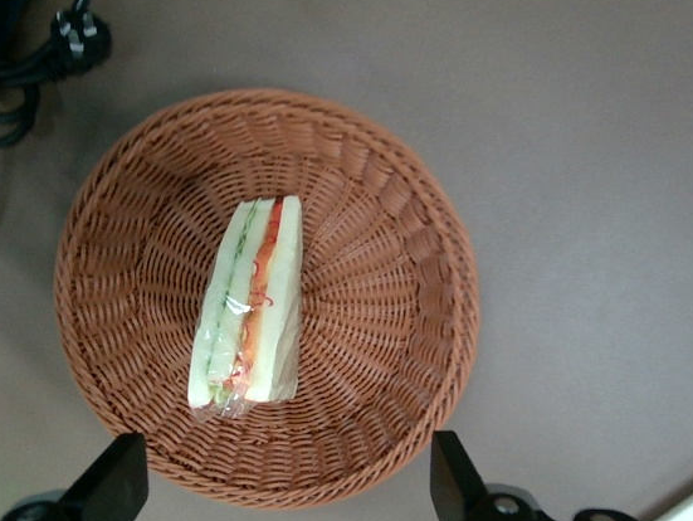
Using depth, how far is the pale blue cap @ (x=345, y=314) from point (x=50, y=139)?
not in the image
Depth estimate for point (x=625, y=425), please.
~37.6 cm
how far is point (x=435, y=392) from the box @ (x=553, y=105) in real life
not in this picture
How far off is the basket @ (x=411, y=286) from whoever took this picture?
~36.8 cm
Point (x=497, y=366): less than 30 cm from camera?
no
